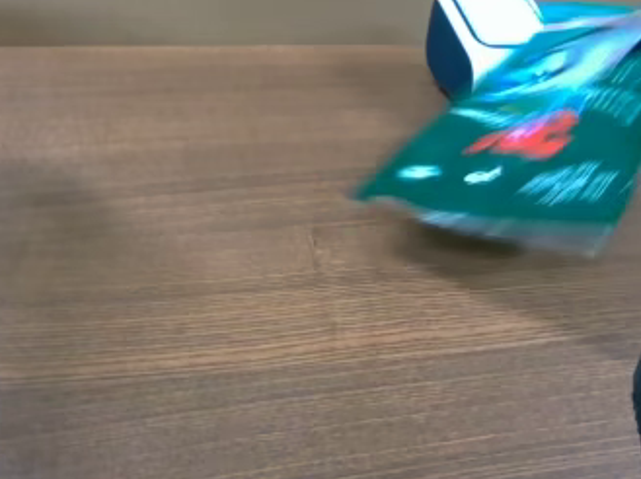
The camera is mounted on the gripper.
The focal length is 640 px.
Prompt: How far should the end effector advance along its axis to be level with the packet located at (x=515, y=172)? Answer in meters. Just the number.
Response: 0.216

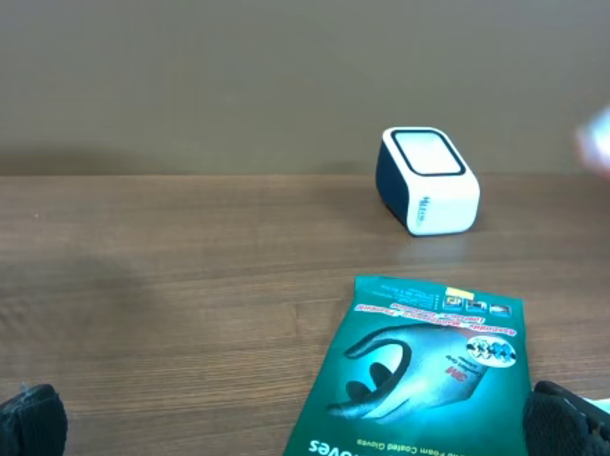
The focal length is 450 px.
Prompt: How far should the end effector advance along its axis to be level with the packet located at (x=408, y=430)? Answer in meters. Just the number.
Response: 0.116

